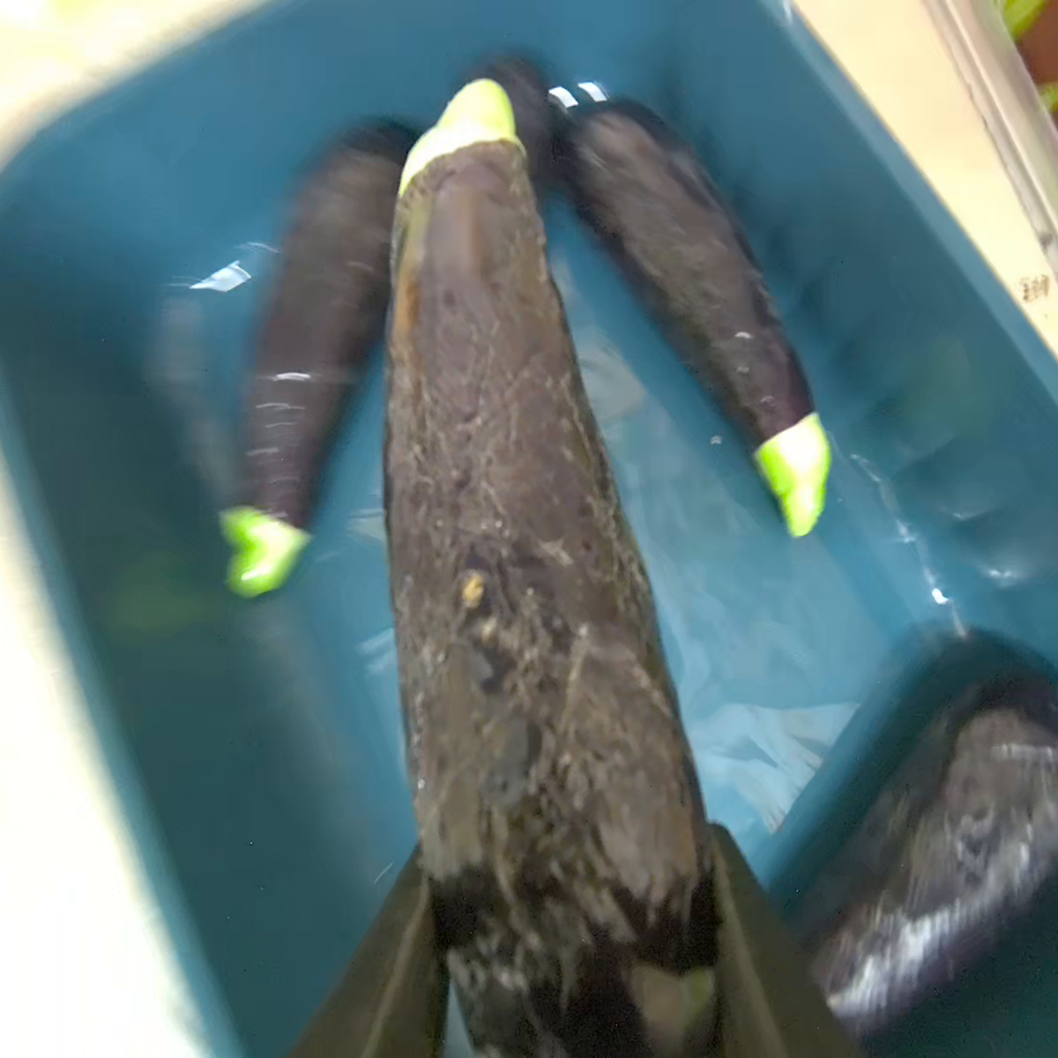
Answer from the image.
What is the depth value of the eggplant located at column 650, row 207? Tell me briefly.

It's roughly 20.3 centimetres from the lens.

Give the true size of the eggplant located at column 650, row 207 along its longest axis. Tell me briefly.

Somewhere around 15.0 centimetres.

